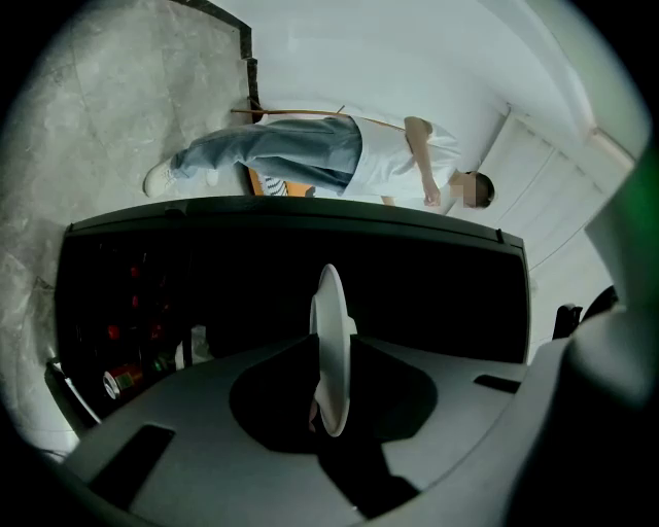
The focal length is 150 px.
- How far is the person at [308, 154] from me, looking through this camera? Answer "missing" if you can't see it.
- Somewhere near 36.2 cm.
- How far does the surface at [301, 128] lie from the point of view of this shot?
- Approximately 33.2 cm.
- How far back from the lens is the surface at [291, 203]?
- About 12.3 cm from the camera.
